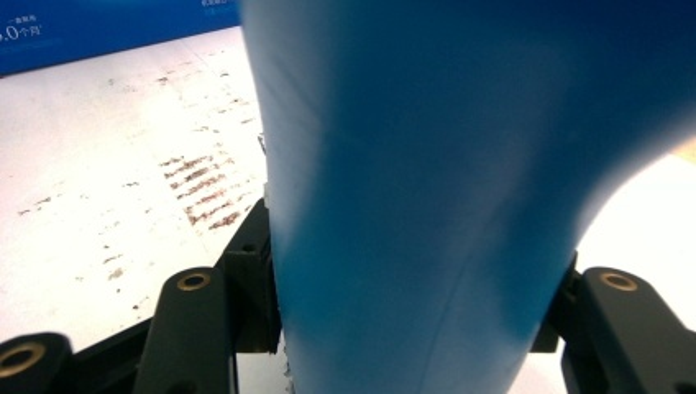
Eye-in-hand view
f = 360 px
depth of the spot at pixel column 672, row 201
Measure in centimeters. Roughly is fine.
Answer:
21
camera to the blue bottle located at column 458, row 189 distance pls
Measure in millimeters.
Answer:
46
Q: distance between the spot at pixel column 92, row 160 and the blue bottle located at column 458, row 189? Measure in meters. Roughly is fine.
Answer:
0.25
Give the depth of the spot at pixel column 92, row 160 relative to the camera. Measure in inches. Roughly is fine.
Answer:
9
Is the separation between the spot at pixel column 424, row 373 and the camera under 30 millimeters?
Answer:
No.
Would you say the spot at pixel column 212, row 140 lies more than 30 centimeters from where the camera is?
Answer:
No.
